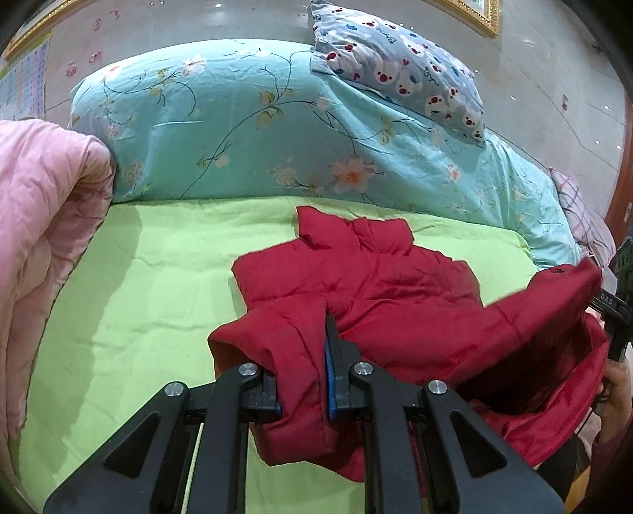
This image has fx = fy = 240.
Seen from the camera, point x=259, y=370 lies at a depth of 80 mm.
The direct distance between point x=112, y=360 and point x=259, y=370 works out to 329 mm.
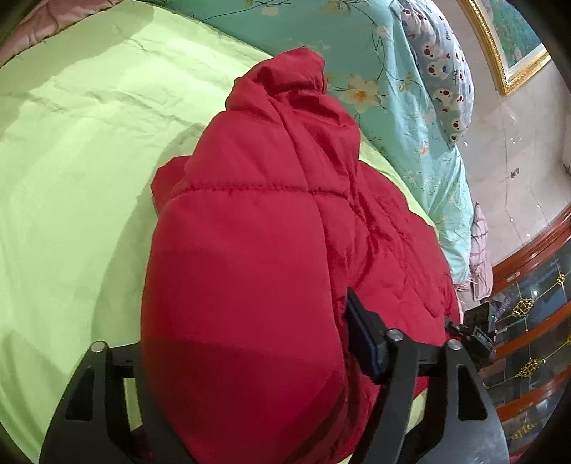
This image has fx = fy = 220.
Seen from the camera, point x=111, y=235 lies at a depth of 115 mm.
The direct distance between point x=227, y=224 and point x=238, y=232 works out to 5 mm.
